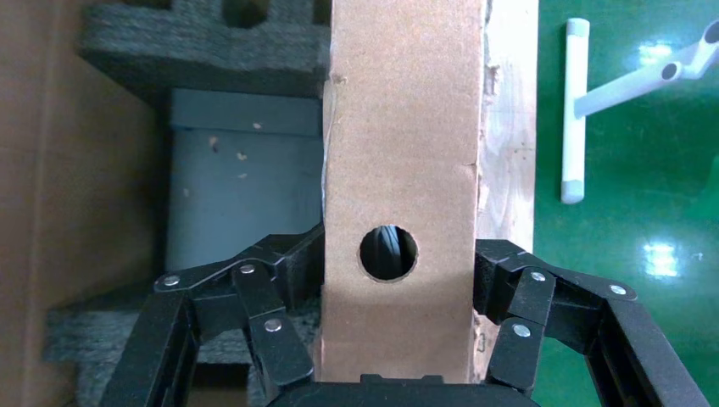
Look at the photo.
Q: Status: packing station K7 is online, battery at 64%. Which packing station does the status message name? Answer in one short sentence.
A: The status message names packing station K7.
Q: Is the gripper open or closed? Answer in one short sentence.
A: The gripper is partly open, with its jaws on either side of a piece of brown cardboard.
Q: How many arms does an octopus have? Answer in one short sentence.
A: An octopus has eight arms.
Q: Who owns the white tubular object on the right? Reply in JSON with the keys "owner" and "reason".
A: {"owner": null, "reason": "The photo can't show who owns it."}
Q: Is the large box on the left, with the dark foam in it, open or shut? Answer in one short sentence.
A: It is open, so its inside can be seen.
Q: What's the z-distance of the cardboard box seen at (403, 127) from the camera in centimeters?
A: 12.1 cm
